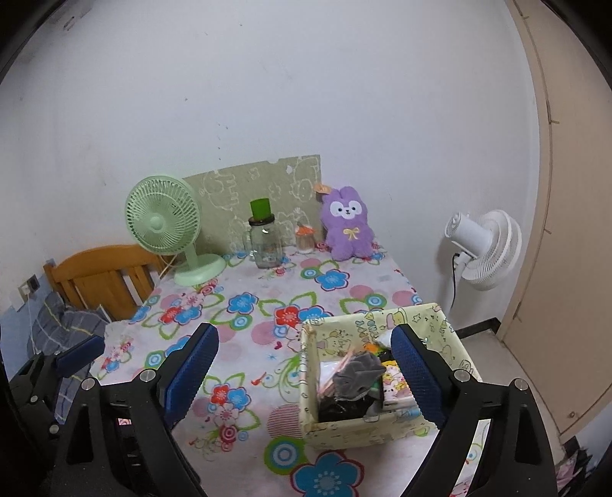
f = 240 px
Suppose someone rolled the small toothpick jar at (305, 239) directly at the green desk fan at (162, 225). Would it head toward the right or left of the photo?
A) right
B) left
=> B)
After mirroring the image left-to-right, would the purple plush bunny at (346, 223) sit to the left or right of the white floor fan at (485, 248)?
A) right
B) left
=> A)
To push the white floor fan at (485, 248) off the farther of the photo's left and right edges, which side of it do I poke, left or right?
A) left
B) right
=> B)
